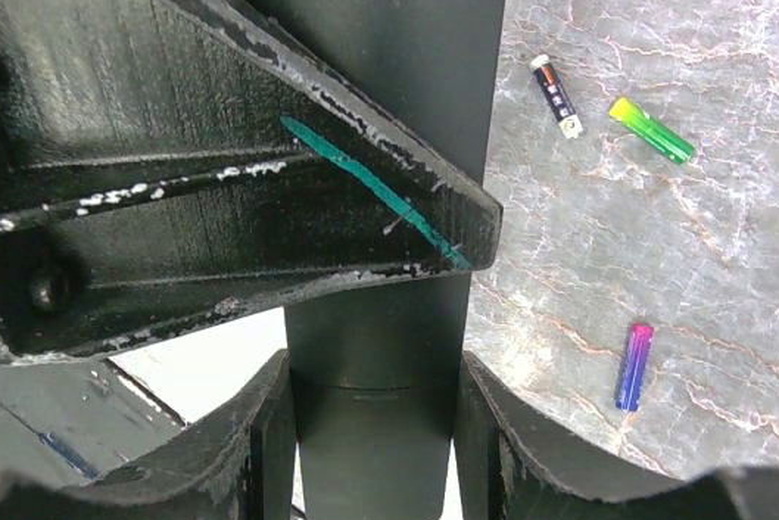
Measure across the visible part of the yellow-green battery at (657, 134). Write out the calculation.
Actual size ≈ 4.3 cm
Opposite edges: (614, 103), (688, 157)
Size in the image = √((688 − 614)² + (157 − 103)²) = 92 px
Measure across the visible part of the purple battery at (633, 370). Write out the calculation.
Actual size ≈ 4.2 cm
Opposite edges: (625, 409), (643, 324)
Size in the image = √((643 − 625)² + (409 − 324)²) = 87 px
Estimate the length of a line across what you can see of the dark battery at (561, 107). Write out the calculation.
Actual size ≈ 4.3 cm
Opposite edges: (536, 57), (576, 137)
Size in the image = √((576 − 536)² + (137 − 57)²) = 89 px
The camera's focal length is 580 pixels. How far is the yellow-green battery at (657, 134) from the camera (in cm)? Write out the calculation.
Depth = focal length × actual size / size in the image = 580 × 4.3 / 92 = 27.1 cm
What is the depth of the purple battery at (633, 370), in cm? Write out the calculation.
Depth = focal length × actual size / size in the image = 580 × 4.2 / 87 = 28.0 cm
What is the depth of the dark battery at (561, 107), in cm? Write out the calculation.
Depth = focal length × actual size / size in the image = 580 × 4.3 / 89 = 28.0 cm
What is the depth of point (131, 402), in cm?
33.0
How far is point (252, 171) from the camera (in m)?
0.084
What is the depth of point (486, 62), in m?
0.090
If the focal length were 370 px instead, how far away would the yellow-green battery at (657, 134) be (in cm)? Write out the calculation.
Depth = focal length × actual size / size in the image = 370 × 4.3 / 92 = 17.3 cm
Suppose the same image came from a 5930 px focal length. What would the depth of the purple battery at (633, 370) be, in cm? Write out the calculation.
Depth = focal length × actual size / size in the image = 5930 × 4.2 / 87 = 286.3 cm
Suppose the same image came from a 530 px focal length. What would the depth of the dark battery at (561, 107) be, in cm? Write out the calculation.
Depth = focal length × actual size / size in the image = 530 × 4.3 / 89 = 25.6 cm
